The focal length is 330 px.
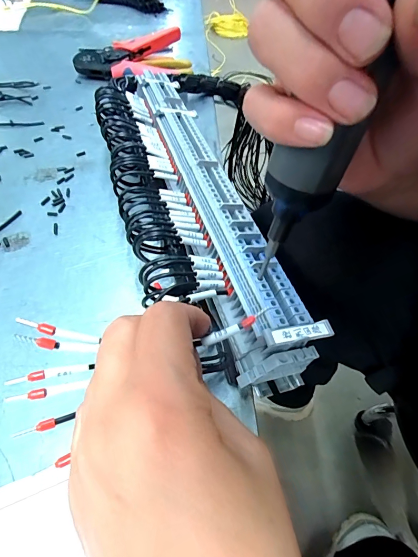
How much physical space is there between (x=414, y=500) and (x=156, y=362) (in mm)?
643

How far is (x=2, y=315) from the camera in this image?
0.241 meters

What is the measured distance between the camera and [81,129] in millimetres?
405

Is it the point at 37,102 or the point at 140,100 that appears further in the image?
the point at 37,102

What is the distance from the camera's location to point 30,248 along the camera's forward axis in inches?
11.21

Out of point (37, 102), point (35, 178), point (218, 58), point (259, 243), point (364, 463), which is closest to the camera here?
point (259, 243)

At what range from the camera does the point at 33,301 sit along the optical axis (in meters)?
0.249

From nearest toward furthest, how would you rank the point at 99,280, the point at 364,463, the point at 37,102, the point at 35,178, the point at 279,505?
the point at 279,505
the point at 99,280
the point at 35,178
the point at 37,102
the point at 364,463

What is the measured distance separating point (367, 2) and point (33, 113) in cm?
44.6

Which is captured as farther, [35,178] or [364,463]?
[364,463]

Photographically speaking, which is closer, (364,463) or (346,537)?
(346,537)

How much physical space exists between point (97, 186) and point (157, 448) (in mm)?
298

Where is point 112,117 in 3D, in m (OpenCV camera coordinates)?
(-0.093, -0.156, 0.316)

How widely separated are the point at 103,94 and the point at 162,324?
320 mm

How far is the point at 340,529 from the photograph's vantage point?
51.1cm

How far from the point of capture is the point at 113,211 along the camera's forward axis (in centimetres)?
31.6

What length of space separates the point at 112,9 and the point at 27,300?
73.3cm

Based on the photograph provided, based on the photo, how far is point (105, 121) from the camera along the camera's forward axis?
31.4 cm

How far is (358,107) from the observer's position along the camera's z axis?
0.365 ft

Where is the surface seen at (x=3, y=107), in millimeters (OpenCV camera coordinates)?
(-271, -225, 430)

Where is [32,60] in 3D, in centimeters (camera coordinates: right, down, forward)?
(-27.7, -34.1, 51.1)

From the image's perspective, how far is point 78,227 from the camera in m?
0.302

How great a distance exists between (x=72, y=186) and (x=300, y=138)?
11.02 inches
